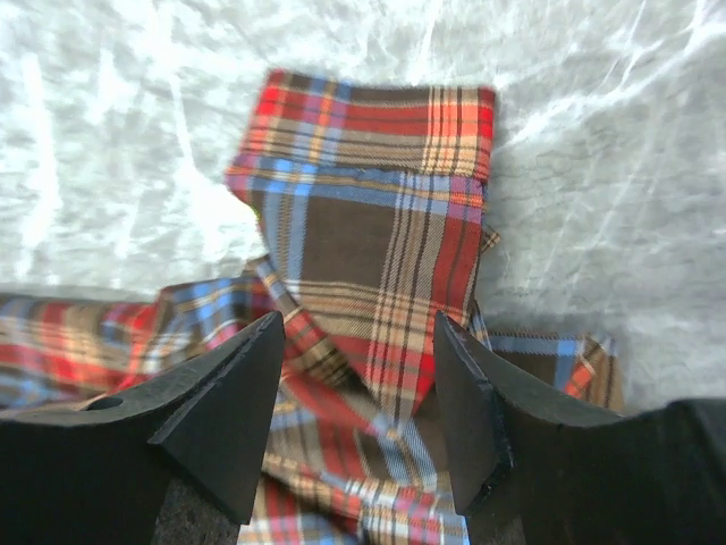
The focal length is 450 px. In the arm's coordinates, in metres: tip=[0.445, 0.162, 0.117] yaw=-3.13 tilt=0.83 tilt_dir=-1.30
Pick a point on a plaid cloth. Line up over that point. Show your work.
Plaid cloth: at (364, 181)
Spot straight below the gripper: (393, 302)
Offset right in the picture ≈ -0.018 m
Offset up in the picture ≈ 0.055 m
Picture right, in the arm's axes = (cos(yaw), sin(yaw)) = (cos(-3.13), sin(-3.13)) = (-1.000, -0.012)
Picture up, in the arm's axes = (-sin(yaw), cos(yaw)) = (0.012, -1.000)
Move = offset right · picture right + offset up · picture up = -0.018 · (-1.000, -0.012) + 0.055 · (0.012, -1.000) = (0.019, -0.055) m
Target = tip + move = (0.445, 0.162) + (0.019, -0.055) = (0.464, 0.107) m
Length of the move = √(0.019² + (-0.055)²) = 0.058 m
Lined up to begin with (within 0.02 m)? 0.058 ≥ 0.02, so no
